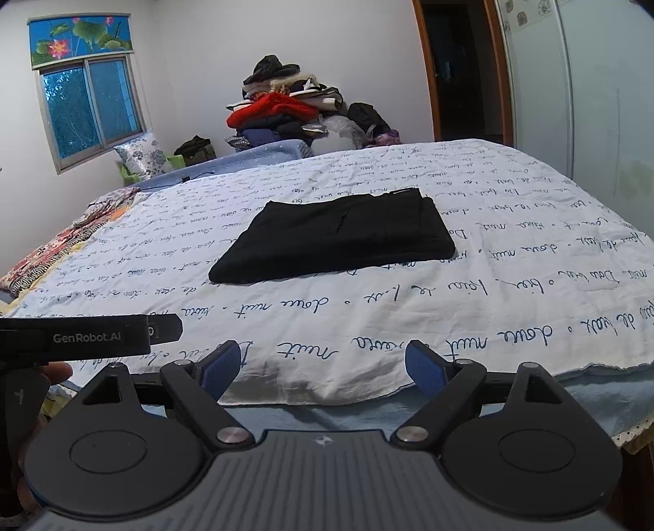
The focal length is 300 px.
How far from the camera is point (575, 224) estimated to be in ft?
0.997

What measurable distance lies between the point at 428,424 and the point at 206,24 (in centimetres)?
353.0

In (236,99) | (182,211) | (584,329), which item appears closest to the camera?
(584,329)

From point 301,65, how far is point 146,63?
1728 mm

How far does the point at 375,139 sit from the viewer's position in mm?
2280

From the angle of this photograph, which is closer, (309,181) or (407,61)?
(309,181)

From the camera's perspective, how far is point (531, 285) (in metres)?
0.232

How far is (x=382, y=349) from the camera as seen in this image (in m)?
0.217

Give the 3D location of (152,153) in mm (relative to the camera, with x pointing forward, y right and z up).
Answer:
(2255, -1551, 1091)

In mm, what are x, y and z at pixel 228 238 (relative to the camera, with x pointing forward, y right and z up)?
(494, -165, 63)

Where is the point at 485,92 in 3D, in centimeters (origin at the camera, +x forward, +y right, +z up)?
(281.9, 189.1, 218.9)

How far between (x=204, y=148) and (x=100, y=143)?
113.7 centimetres

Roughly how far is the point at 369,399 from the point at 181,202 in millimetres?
826

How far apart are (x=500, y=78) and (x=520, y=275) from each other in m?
1.591

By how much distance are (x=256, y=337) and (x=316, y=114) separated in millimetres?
2317

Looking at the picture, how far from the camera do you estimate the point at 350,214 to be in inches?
15.98

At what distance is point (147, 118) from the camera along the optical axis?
2455mm

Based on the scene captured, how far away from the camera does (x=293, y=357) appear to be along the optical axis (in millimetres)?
228

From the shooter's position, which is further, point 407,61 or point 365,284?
point 407,61

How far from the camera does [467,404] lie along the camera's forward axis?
2.79 inches

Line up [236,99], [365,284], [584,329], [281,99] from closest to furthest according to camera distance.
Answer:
[584,329]
[365,284]
[281,99]
[236,99]

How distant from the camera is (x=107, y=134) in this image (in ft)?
6.736

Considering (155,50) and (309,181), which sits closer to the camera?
(309,181)
